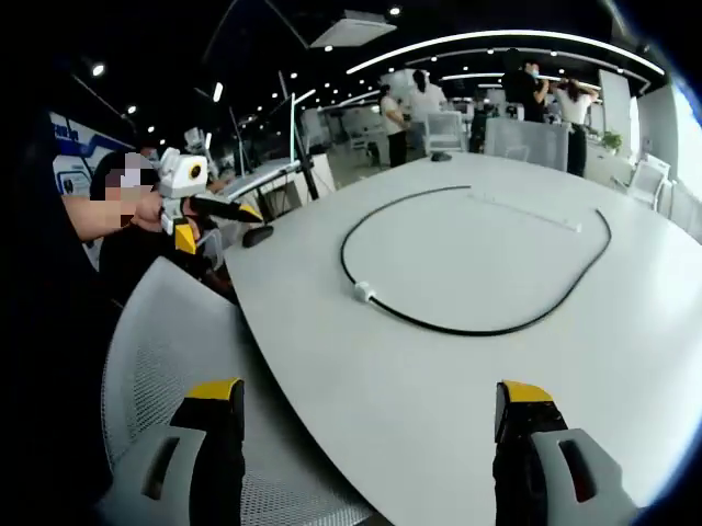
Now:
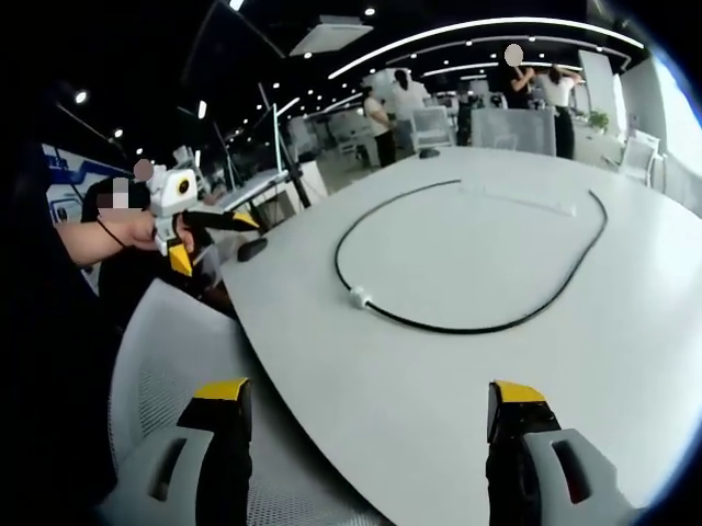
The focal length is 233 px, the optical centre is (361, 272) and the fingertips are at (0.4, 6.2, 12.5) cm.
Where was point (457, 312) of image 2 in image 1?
[459, 312]
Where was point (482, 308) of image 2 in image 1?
[483, 311]
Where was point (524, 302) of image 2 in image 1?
[525, 310]
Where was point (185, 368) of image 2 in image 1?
[183, 351]
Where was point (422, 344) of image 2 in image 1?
[424, 343]
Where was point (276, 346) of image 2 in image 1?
[277, 333]
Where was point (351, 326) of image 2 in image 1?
[354, 319]
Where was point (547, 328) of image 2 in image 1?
[547, 336]
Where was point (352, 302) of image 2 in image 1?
[355, 296]
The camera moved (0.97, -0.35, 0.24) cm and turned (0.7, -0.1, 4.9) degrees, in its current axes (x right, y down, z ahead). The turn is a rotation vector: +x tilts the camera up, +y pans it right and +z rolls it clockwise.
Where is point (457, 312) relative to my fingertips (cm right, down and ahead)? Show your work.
Same point in image 1: (459, 312)
Lens distortion: small
Without the rotation = (459, 312) rotated by (-0.7, 0.1, -4.9) degrees = (463, 306)
Disparity in x = 463 - 457 = 6 px, too small to triangulate
Depth ≈ 26.4 cm
Right of the camera ≈ 11.8 cm
Down from the camera ≈ 4.9 cm
From the fingertips = (right, down, depth) - fingertips = (11.8, 4.9, 26.4) - (0.4, 6.2, 12.5) = (11.4, -1.3, 13.9) cm
Between the fingers? no
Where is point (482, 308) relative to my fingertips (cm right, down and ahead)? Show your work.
Same point in image 1: (483, 311)
Lens distortion: too large to triangulate
Depth ≈ 25.5 cm
Right of the camera ≈ 14.7 cm
Down from the camera ≈ 4.4 cm
From the fingertips = (right, down, depth) - fingertips = (14.7, 4.4, 25.5) - (0.4, 6.2, 12.5) = (14.3, -1.8, 13.0) cm
Between the fingers? no
